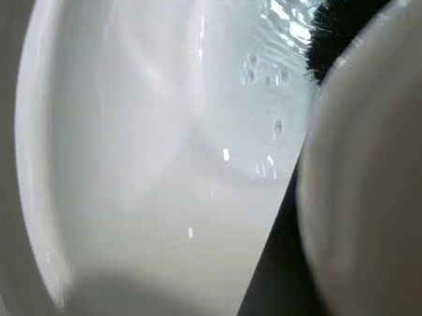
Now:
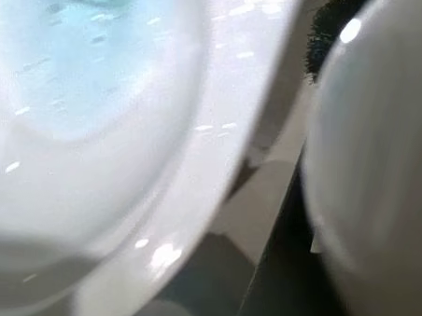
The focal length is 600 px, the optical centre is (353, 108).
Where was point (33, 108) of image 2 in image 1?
[220, 116]
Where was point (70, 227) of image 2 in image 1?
[226, 292]
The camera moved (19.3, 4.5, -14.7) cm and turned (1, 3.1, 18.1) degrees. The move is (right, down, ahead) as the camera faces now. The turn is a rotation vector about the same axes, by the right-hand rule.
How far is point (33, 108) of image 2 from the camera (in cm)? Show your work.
Match in image 1: (220, 116)
Lens distortion: small
Corrected for the turn = (220, 116) rotated by (-1, -3.1, -18.1) degrees = (197, 173)
Parallax in x = 197 − 33 = 164 px
Pixels from centre = 197 − 353 = -156 px
Depth = (focal length × move right − pixels from centre × move ahead) / parallax = (600 × 19.3 − (-156) × (-14.7)) / 164 = (11580 − 2293.2) / 164 = 9286.8 / 164 = 56.6 cm
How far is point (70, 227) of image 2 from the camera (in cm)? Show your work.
Match in image 1: (226, 292)
Lens distortion: small
Corrected for the turn = (226, 292) rotated by (-1, -3.1, -18.1) degrees = (258, 341)
Parallax in x = 258 − 70 = 188 px
Pixels from centre = 258 − 353 = -95 px
Depth = (focal length × move right − pixels from centre × move ahead) / parallax = (600 × 19.3 − (-95) × (-14.7)) / 188 = (11580 − 1396.5) / 188 = 10183.5 / 188 = 54.2 cm
